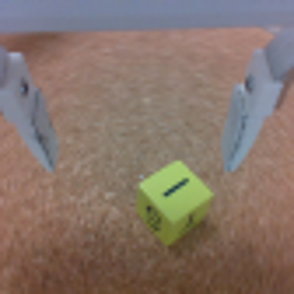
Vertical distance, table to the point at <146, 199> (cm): 3.1
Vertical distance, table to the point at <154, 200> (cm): 3.7
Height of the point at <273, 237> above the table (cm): 0.0
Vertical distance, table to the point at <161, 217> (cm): 3.0
